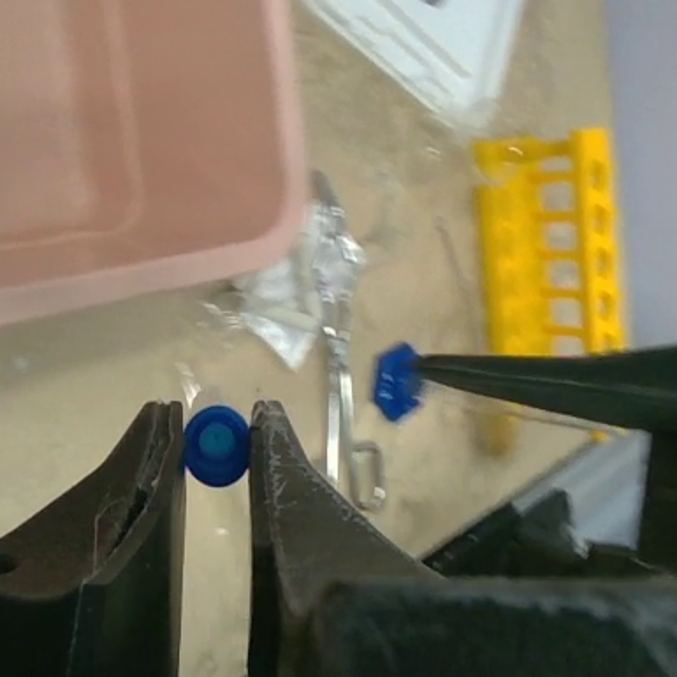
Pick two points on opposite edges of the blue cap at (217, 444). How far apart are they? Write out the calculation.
Actual size ≈ 1.3 cm
Edges: (217, 405), (217, 486)
Size in the image = 486 - 405 = 81 px
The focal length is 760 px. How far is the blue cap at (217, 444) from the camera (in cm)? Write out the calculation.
Distance from the camera = focal length × actual size / size in the image = 760 × 1.3 / 81 = 12.2 cm
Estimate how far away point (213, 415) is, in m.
0.13
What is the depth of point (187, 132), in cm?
32.9
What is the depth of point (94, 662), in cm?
5.8
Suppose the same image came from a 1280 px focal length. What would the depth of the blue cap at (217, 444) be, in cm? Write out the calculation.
Distance from the camera = focal length × actual size / size in the image = 1280 × 1.3 / 81 = 20.5 cm
